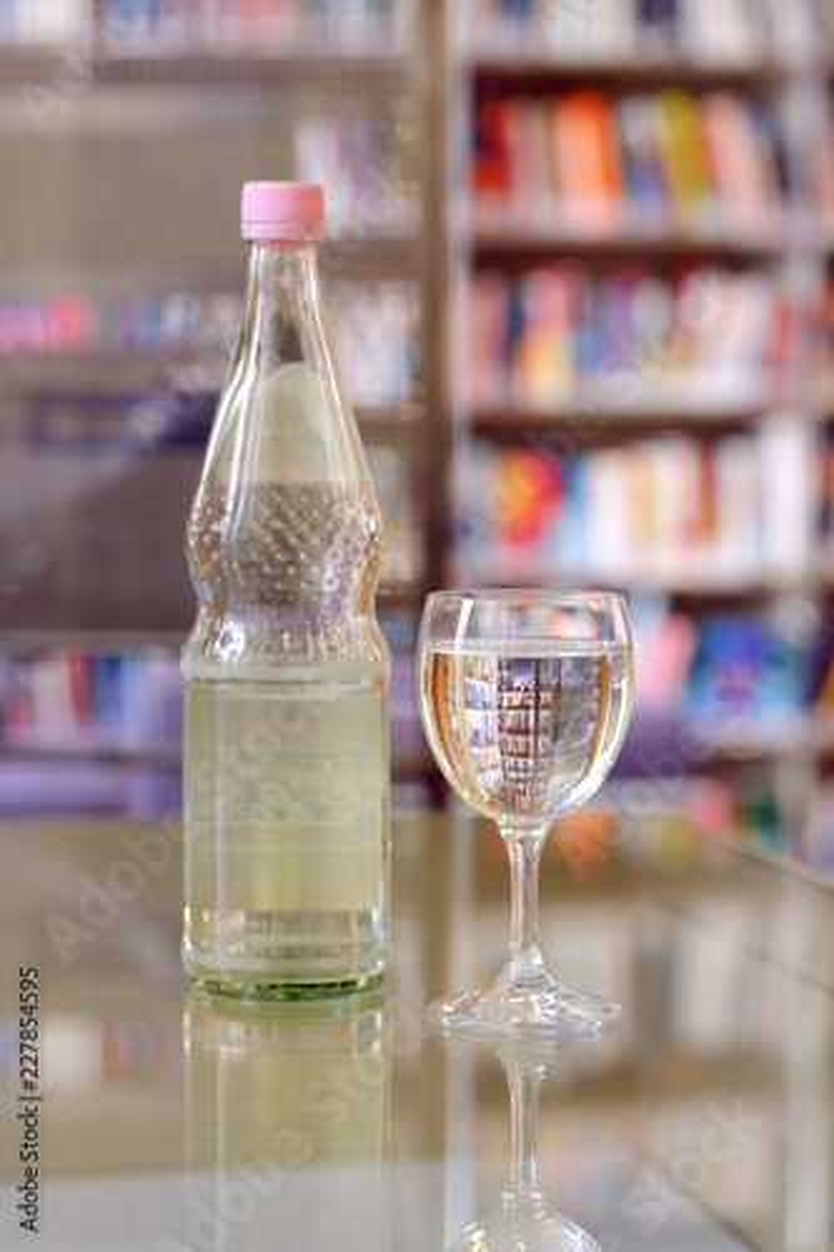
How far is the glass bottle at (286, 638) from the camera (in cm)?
128.5
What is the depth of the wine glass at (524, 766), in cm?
121.6
